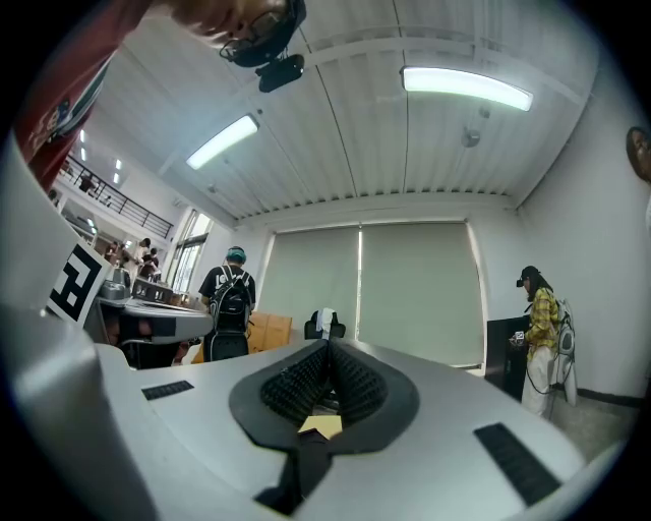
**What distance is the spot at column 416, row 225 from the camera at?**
246.0 cm.

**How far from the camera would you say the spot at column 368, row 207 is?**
Looks like 249.5 cm.

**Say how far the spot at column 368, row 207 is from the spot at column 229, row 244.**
My estimate is 342.7 cm.

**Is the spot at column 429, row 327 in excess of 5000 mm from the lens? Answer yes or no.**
no

